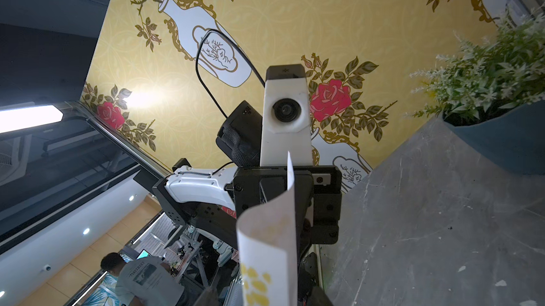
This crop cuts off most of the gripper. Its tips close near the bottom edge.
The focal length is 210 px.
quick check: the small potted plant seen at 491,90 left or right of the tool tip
right
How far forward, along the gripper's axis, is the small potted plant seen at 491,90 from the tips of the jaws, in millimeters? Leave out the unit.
194
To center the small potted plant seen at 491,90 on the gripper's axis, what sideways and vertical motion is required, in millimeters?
259 to the right, 61 up
